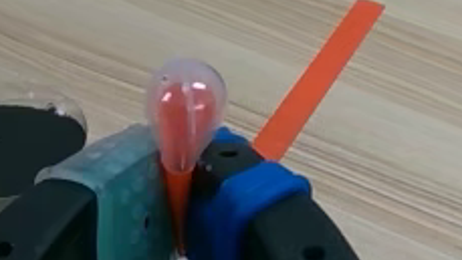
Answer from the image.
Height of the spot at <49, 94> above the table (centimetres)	0
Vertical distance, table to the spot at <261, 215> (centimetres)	26
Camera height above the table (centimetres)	34
